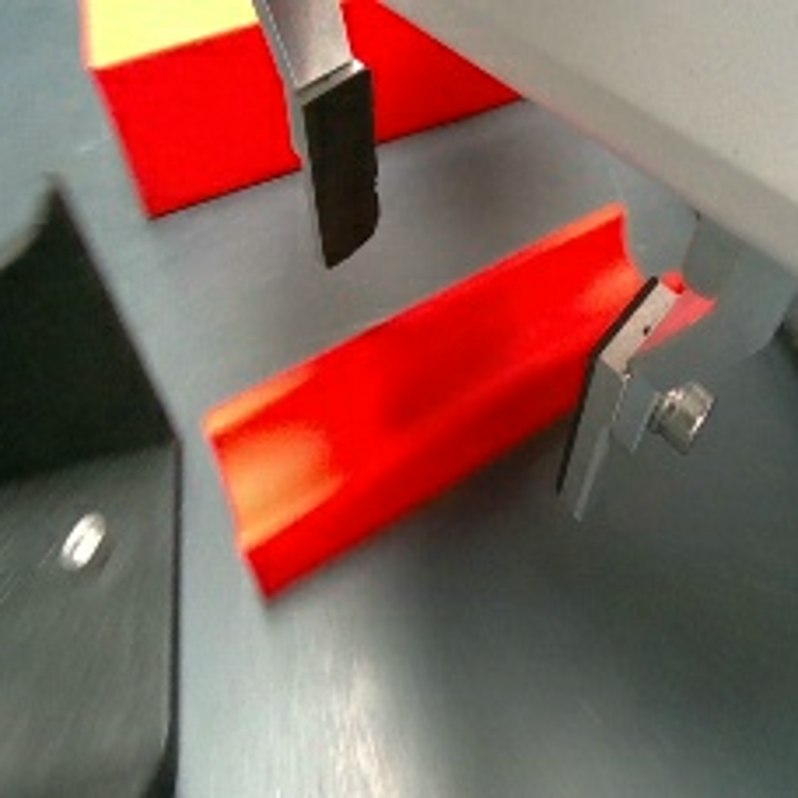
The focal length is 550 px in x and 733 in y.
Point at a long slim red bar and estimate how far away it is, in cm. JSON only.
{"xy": [334, 449], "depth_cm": 16.2}
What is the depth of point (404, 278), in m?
0.21
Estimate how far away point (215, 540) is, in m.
0.16
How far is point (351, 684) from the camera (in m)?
0.14
